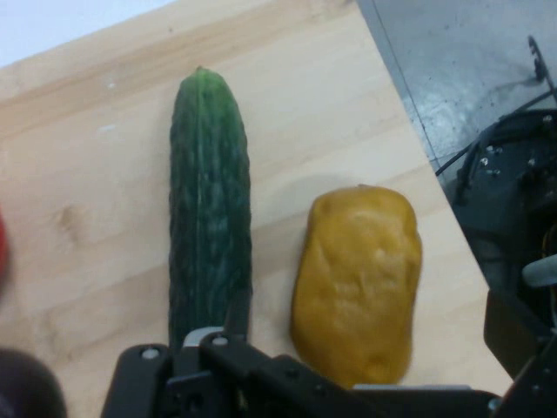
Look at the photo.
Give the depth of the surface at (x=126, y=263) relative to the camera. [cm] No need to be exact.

I'd say 28 cm.

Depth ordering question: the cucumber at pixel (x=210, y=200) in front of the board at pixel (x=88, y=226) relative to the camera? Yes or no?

yes

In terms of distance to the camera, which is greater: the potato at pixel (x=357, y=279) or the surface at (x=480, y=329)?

The farther one is the surface at (x=480, y=329).

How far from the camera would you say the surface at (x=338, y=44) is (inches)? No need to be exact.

The depth is 12 in.

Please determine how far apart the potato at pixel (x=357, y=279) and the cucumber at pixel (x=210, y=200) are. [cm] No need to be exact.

I'd say 7 cm.

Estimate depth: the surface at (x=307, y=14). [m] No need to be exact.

Estimated at 0.30 m.

